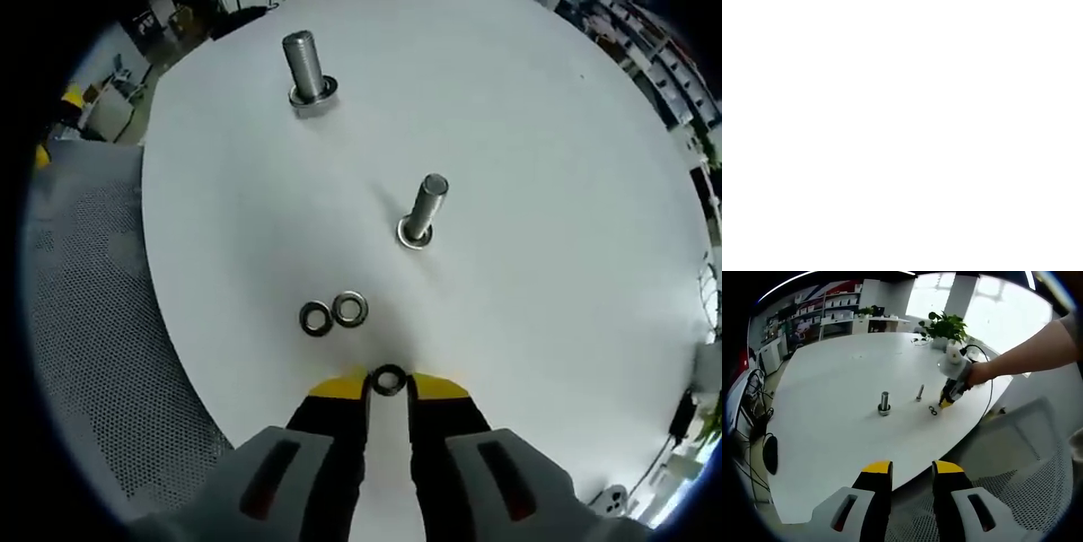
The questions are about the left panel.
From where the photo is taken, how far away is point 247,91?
156 millimetres

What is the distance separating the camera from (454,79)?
156 millimetres

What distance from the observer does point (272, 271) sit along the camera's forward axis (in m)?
0.13

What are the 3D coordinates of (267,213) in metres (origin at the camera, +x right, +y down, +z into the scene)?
(-0.071, -0.037, 0.139)

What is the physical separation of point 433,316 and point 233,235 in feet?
0.45

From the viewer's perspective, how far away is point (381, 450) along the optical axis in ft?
0.39

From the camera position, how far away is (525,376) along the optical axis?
12.5 cm

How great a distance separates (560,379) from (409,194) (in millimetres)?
173

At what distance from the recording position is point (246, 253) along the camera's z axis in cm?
13.5

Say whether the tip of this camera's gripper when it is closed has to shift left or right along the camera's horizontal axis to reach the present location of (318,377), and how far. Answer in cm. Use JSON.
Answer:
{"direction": "left", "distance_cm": 4.6}

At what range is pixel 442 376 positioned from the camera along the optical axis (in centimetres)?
12.7

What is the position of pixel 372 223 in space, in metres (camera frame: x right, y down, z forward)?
(-0.003, -0.027, 0.137)

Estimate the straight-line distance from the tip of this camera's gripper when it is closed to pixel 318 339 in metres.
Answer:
0.05

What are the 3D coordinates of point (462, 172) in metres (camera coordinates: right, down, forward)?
(0.057, -0.066, 0.142)

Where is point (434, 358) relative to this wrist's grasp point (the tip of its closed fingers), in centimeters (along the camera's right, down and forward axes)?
(2.1, -0.5, 0.0)

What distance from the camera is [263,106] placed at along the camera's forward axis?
0.15 meters

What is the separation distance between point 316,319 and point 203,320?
0.09 metres

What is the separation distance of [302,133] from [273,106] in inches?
1.99

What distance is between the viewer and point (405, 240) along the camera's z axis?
134mm

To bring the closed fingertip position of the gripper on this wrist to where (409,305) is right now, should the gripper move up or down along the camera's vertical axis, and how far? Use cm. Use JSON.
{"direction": "up", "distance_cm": 3.6}

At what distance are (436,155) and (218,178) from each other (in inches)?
6.31

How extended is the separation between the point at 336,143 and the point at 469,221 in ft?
0.33
